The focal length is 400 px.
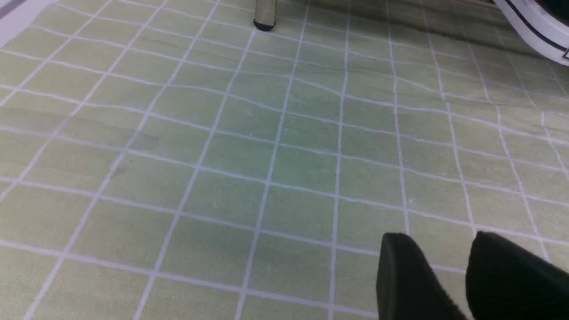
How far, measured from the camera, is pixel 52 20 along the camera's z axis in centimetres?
38.3

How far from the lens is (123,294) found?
0.706ft

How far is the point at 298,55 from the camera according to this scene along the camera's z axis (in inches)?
16.26

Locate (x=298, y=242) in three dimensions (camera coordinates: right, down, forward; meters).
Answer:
(0.008, 0.049, 0.256)

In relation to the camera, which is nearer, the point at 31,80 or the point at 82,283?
the point at 82,283

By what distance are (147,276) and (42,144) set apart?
0.425 feet

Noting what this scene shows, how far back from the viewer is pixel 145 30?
39.6cm

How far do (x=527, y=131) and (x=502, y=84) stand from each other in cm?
7.9

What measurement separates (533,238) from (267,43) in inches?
11.63

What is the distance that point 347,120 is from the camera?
0.352 metres

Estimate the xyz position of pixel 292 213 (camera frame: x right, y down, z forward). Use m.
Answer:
(0.004, 0.033, 0.272)

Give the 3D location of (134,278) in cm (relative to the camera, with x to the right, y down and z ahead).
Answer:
(-8.4, 6.3, 22.2)

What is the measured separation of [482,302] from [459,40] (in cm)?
46.8

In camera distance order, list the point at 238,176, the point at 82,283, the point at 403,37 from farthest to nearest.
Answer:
the point at 403,37 > the point at 238,176 > the point at 82,283

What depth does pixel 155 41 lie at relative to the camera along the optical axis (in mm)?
387

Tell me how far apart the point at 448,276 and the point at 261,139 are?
0.165m

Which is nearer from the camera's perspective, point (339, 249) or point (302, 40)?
point (339, 249)

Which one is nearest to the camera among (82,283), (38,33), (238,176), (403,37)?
(82,283)

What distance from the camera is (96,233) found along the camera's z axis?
23.7cm

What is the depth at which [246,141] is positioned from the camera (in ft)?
1.027

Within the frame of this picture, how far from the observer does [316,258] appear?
25.0cm

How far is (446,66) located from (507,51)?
119 millimetres
